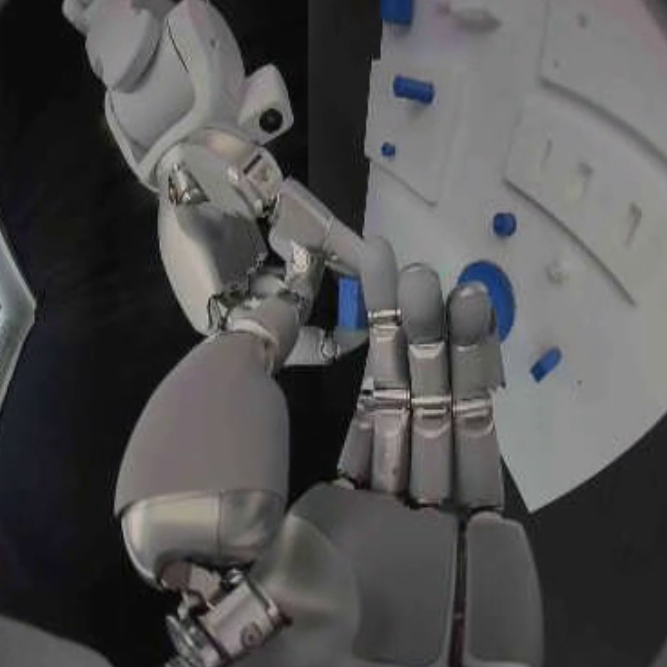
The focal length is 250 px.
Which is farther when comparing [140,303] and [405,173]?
[140,303]

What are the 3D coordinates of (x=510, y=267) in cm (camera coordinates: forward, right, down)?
(16.1, 13.6, -4.2)

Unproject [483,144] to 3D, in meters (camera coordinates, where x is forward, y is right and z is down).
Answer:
(0.154, 0.118, -0.120)

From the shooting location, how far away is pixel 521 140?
0.394ft

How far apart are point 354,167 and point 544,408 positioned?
386 mm

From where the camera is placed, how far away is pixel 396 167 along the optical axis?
25.3 cm

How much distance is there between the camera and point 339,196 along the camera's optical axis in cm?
47.3

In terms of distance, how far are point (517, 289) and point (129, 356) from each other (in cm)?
108.2

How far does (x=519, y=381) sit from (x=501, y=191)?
0.121 metres

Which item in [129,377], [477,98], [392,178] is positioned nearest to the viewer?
[477,98]

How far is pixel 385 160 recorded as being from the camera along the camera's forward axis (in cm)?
26.8

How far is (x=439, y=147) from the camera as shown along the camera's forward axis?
7.38 inches

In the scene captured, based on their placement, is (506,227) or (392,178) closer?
(506,227)

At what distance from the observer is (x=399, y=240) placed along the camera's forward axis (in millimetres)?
301

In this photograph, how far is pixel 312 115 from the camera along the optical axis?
0.508 m

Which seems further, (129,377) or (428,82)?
(129,377)

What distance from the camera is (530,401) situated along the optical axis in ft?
0.520

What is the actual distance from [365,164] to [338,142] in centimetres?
11.5

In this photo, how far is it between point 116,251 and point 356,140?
4.409 feet

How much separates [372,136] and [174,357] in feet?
2.640

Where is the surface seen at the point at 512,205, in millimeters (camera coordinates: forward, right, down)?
(146, 132, -76)

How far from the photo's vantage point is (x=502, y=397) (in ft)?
0.612

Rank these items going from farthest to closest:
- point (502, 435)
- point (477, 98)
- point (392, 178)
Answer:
point (392, 178)
point (502, 435)
point (477, 98)
